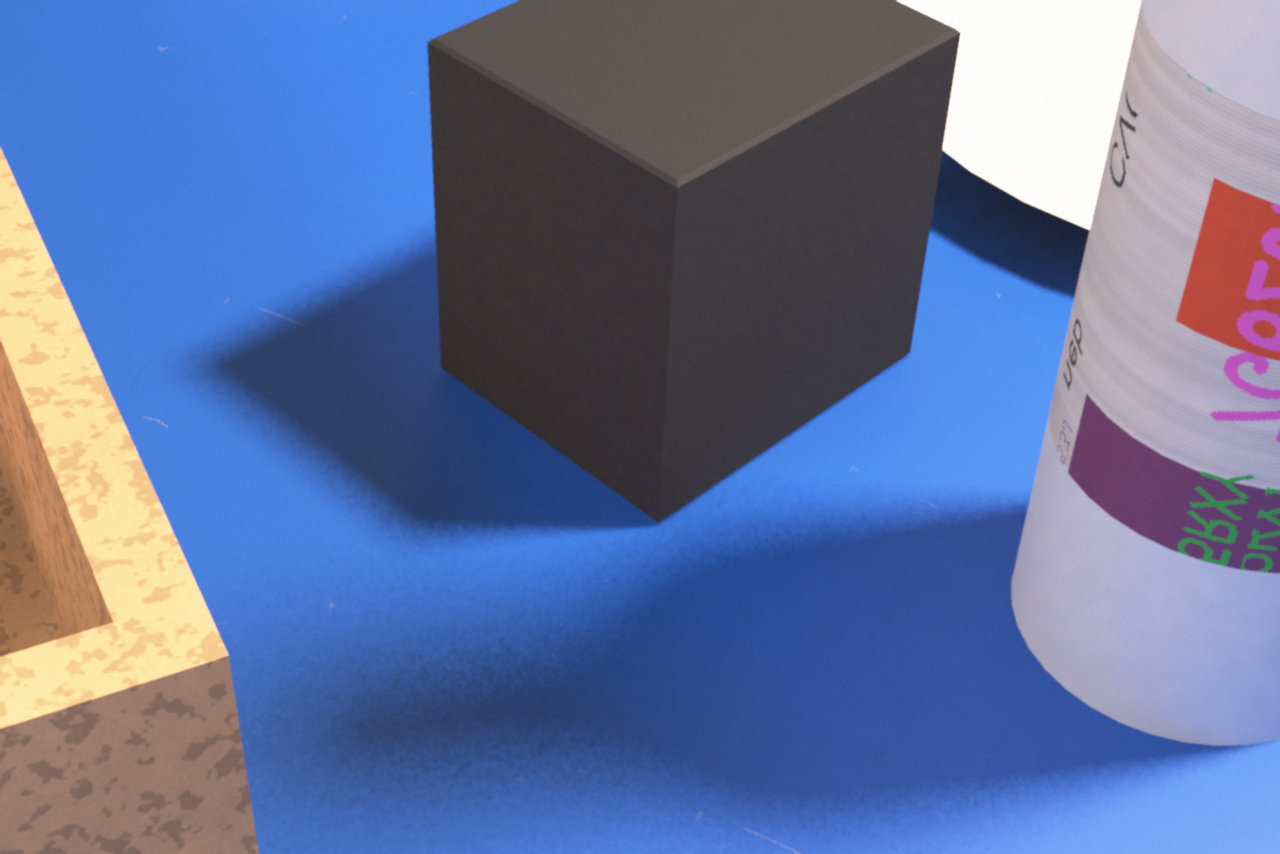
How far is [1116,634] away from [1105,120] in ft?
0.59

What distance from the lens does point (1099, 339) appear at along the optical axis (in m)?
0.29

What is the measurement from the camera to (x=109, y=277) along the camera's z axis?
0.41 m

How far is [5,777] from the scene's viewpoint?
0.23 meters

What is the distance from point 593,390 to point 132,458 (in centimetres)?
11.3

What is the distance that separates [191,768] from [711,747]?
10.4 cm

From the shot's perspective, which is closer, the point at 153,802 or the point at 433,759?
the point at 153,802

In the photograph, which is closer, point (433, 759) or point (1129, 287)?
point (1129, 287)

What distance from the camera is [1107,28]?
1.610 feet

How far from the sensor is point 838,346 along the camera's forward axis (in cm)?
37.2

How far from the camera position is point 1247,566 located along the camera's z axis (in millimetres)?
295

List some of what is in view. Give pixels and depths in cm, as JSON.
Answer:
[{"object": "box", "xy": [682, 220], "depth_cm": 31.4}]

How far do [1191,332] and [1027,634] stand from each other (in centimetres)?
7.9

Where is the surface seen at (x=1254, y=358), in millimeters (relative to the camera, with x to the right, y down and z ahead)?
(85, -9, 272)

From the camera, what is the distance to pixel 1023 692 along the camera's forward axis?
32.9cm

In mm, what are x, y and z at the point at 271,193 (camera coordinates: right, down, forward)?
(-81, -51, 432)

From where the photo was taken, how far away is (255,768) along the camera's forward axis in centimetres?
31.2

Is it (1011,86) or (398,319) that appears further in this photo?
(1011,86)
